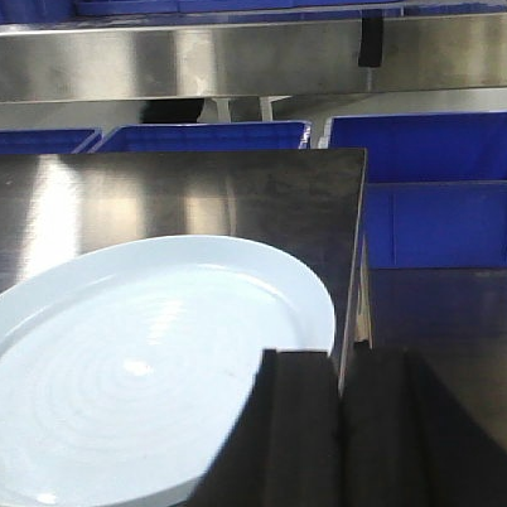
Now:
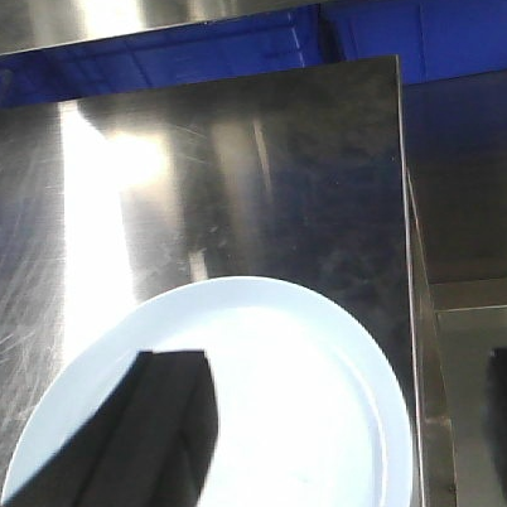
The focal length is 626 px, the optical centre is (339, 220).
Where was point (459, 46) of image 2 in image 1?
[425, 239]
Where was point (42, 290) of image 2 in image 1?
[19, 254]
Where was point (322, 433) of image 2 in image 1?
[254, 345]
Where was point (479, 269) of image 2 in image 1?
hidden
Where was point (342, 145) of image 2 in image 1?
[310, 189]
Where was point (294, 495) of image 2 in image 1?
[218, 385]
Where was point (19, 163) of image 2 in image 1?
[27, 183]
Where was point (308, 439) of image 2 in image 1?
[240, 349]
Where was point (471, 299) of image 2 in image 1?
hidden
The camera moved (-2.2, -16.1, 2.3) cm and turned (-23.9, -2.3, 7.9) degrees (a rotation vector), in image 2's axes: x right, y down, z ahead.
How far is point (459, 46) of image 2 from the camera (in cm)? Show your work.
Same point in image 1: (425, 239)
Lens distortion: small
Without the rotation = (425, 239) rotated by (23.9, 2.3, -7.9) degrees = (442, -51)
Disparity in y = -51 − 46 = -97 px
Pixels from centre = -51 − 220 = -271 px
Depth = (focal length × move down − pixels from centre × move ahead) ÷ disparity = (626 × (-16.1) − (-271) × 2.3) ÷ (-97) = (-10078.6 − (-623.3)) ÷ (-97) = -9455.3 ÷ (-97) = 97.5 cm
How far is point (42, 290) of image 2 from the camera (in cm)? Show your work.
Same point in image 1: (19, 254)
Lens distortion: small
Without the rotation = (19, 254) rotated by (23.9, 2.3, -7.9) degrees = (24, 31)
Disparity in y = 31 − 290 = -259 px
Pixels from centre = 31 − 220 = -189 px
Depth = (focal length × move down − pixels from centre × move ahead) ÷ disparity = (626 × (-16.1) − (-189) × 2.3) ÷ (-259) = (-10078.6 − (-434.7)) ÷ (-259) = -9643.9 ÷ (-259) = 37.2 cm
